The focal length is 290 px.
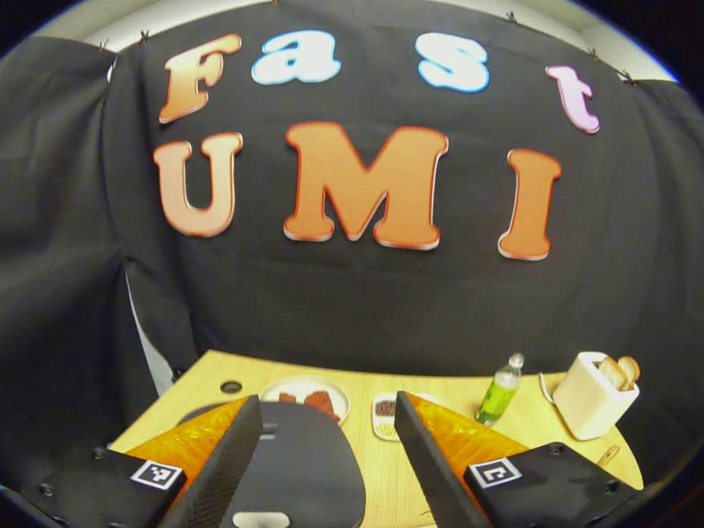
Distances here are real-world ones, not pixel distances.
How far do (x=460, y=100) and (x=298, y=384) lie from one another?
2.942 feet

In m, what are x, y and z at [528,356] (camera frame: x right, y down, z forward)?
(0.522, 0.293, 0.682)

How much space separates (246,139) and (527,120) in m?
0.724

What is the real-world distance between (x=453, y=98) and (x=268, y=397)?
0.933 metres

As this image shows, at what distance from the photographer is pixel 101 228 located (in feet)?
2.265

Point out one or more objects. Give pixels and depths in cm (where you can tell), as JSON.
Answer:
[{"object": "white chopstick holder", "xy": [592, 398]}, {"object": "wooden table", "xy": [539, 421], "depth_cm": 47.7}, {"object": "green bottle", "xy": [499, 391], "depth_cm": 45.9}, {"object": "small divided dish", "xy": [386, 416], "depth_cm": 54.9}]

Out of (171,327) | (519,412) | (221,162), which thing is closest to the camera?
(519,412)

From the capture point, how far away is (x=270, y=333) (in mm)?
810

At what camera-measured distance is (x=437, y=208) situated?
62.5 cm

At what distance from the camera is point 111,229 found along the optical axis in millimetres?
745

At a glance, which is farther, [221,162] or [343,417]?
[221,162]

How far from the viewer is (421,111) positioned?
22.40 inches

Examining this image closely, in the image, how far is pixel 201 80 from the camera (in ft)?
1.968

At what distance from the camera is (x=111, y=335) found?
2.451 ft

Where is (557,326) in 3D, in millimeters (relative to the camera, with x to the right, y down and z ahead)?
(583, 183, 635)

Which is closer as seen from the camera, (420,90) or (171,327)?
(420,90)

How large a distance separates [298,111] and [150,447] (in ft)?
2.425

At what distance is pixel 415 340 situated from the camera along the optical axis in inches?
29.06
